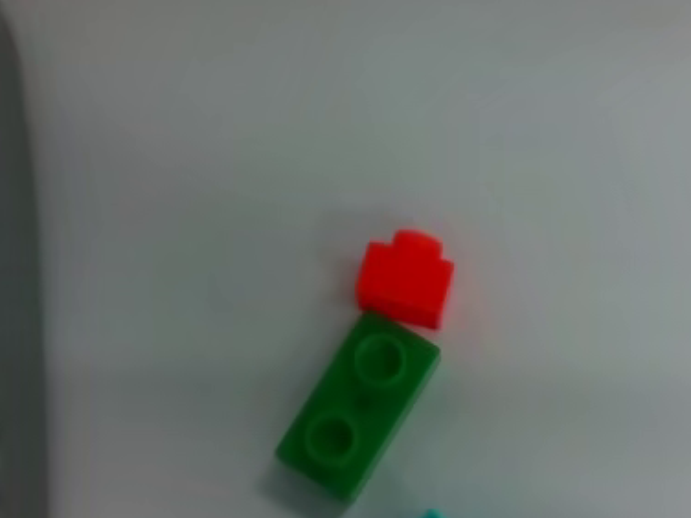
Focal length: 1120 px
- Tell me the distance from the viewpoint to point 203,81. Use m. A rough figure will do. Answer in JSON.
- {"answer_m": 0.22}
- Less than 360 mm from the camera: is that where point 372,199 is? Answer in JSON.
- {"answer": true}
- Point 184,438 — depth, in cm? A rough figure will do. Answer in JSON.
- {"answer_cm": 20}
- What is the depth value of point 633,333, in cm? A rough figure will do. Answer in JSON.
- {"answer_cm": 20}
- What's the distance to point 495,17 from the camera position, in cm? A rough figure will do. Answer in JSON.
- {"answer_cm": 22}
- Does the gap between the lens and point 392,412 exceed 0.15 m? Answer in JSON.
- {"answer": true}
